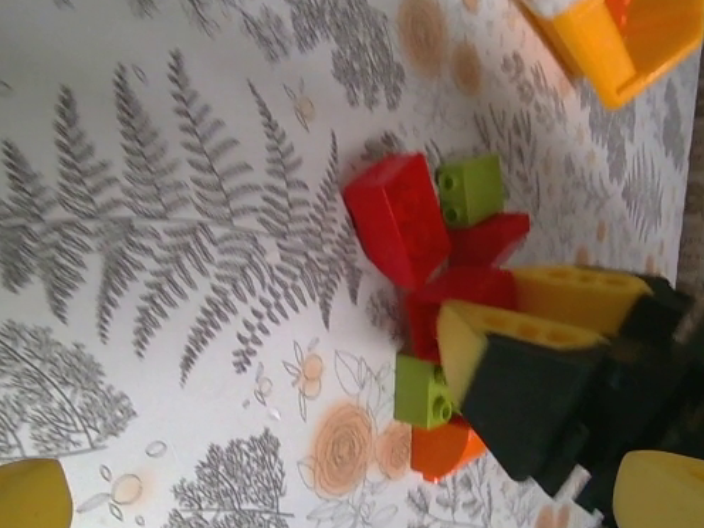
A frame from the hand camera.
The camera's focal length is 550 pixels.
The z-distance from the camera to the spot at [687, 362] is 17 cm.
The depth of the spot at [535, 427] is 19 cm.
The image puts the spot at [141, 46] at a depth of 16 cm.
